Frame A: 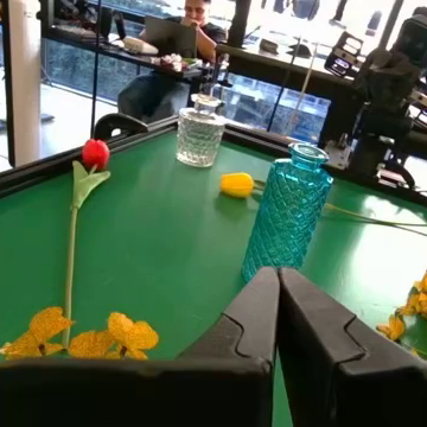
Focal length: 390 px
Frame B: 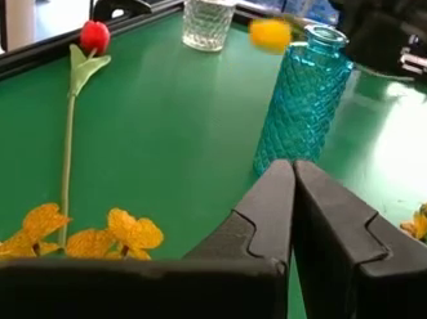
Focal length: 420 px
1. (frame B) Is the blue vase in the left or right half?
right
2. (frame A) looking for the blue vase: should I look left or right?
right
